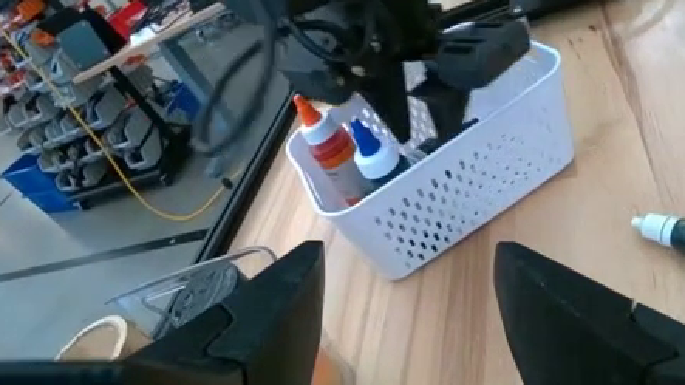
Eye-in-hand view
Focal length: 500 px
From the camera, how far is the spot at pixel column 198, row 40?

4.65 metres

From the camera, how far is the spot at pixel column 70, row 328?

2.32 metres

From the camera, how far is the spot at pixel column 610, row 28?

0.46 metres

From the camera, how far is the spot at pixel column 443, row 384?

0.29 metres

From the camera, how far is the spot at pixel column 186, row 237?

2.41 metres

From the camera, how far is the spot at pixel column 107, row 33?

2.40 metres

